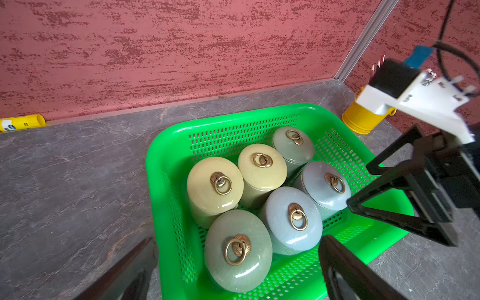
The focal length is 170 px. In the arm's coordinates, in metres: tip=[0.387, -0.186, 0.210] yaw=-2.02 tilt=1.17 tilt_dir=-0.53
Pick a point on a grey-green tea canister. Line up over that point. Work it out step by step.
Grey-green tea canister: pixel (238, 249)
Where the gripper would land: (220, 269)
Offset right in the picture ~ 0.018 m
Offset up in the picture ~ 0.016 m
Picture right, in the arm's axes = (cos(yaw), sin(yaw)) = (cos(-2.02), sin(-2.02)) = (-0.434, -0.901)
Picture up, in the arm's axes = (-sin(yaw), cos(yaw)) = (0.901, -0.434)
Move = offset right * picture right + offset up * picture up = 0.018 * (-0.434, -0.901) + 0.016 * (0.901, -0.434) = (0.007, -0.023) m
Target = tip + move = (0.387, -0.186) + (0.007, -0.023) = (0.394, -0.209) m
Length of the move = sqrt(0.007**2 + (-0.023)**2) = 0.024 m
Lined up already (within 0.02 m)? 0.024 >= 0.02, so no
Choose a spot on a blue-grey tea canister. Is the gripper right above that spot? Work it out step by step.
Blue-grey tea canister: pixel (324, 184)
Where the gripper would land: (220, 269)
Offset right in the picture ~ 0.158 m
Offset up in the picture ~ 0.106 m
Picture right, in the arm's axes = (cos(yaw), sin(yaw)) = (cos(-2.02), sin(-2.02)) = (-0.434, -0.901)
Picture up, in the arm's axes = (-sin(yaw), cos(yaw)) = (0.901, -0.434)
Move = offset right * picture right + offset up * picture up = 0.158 * (-0.434, -0.901) + 0.106 * (0.901, -0.434) = (0.027, -0.188) m
Target = tip + move = (0.387, -0.186) + (0.027, -0.188) = (0.414, -0.374) m
Length of the move = sqrt(0.027**2 + (-0.188)**2) = 0.190 m
Lined up (within 0.02 m)? 0.190 >= 0.02, so no
